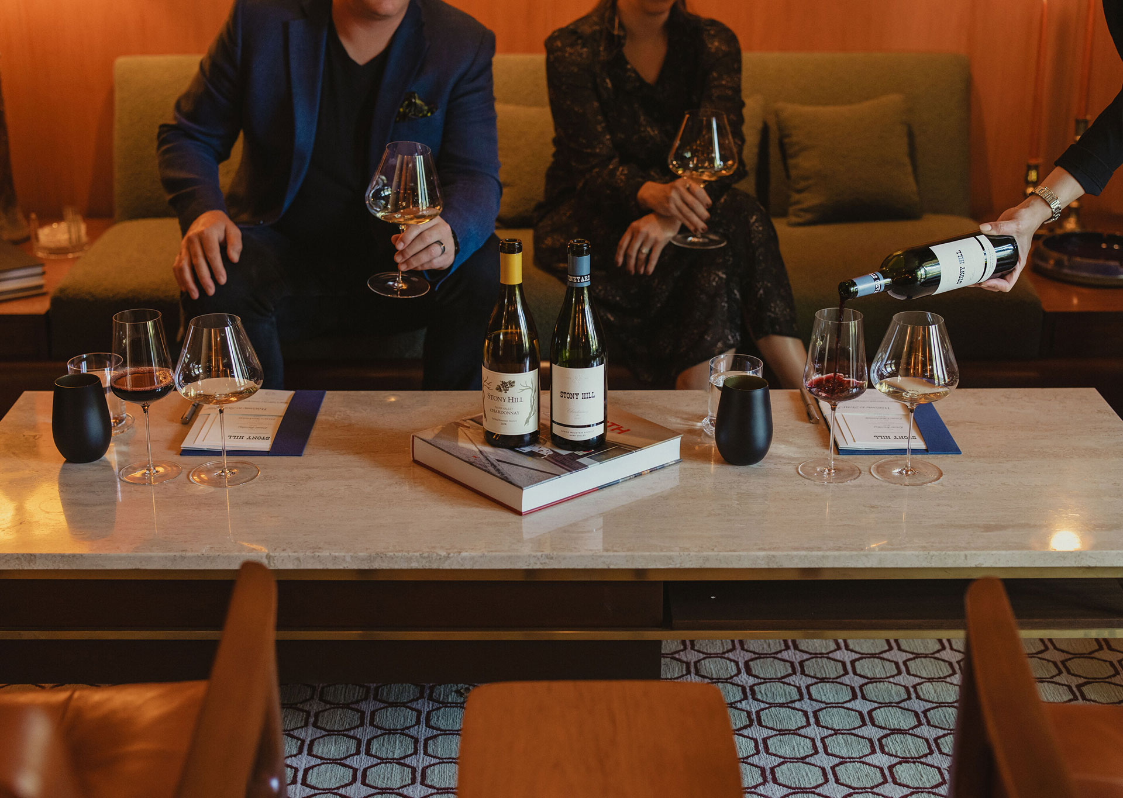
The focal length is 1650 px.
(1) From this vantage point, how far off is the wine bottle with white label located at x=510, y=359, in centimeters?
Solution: ~229.9 centimeters
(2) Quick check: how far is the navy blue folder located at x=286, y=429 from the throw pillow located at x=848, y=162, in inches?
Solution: ~71.4 inches
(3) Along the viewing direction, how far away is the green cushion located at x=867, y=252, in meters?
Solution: ~3.577 meters
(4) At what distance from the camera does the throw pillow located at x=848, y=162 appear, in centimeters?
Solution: ~382.8 centimeters
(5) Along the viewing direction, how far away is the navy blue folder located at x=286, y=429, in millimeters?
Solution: ~2502 millimeters
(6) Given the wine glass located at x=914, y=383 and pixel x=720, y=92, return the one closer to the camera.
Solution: the wine glass located at x=914, y=383
